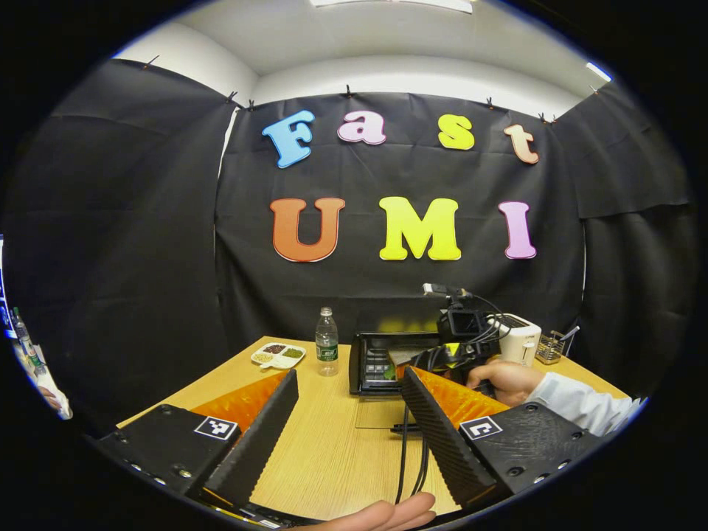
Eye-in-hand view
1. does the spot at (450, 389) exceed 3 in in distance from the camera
Yes.
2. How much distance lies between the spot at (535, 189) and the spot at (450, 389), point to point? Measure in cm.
They're about 113.0 cm apart.
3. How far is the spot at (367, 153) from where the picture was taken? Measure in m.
0.933 m.
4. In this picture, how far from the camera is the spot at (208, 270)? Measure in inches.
I'd estimate 33.4 in.
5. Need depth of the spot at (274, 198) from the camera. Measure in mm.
Depth: 938 mm.
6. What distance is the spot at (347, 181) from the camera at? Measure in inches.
Roughly 36.9 in.
